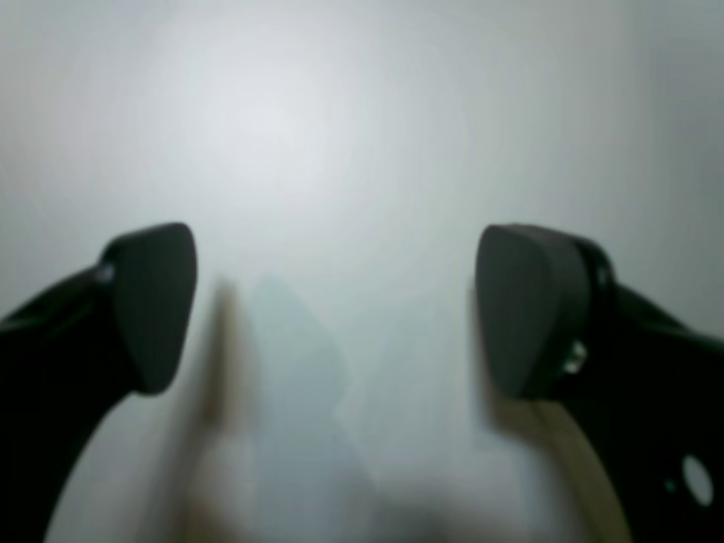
**What is the distance between the surface at (77, 96) and the blurred white desk at (317, 121), measured point to point?
[a] 48 mm [b] 86 mm**
b

**Along the viewing direction, how far away is the blurred white desk at (317, 121)?
[a] 215 mm [b] 141 mm**
b

**Can you tell how far the surface at (465, 245) is from the camera?
[a] 81 mm [b] 138 mm [c] 405 mm [d] 237 mm**
b

**Less than 100 mm from the camera: is that where the surface at (243, 265) is?
[a] No [b] Yes**
a

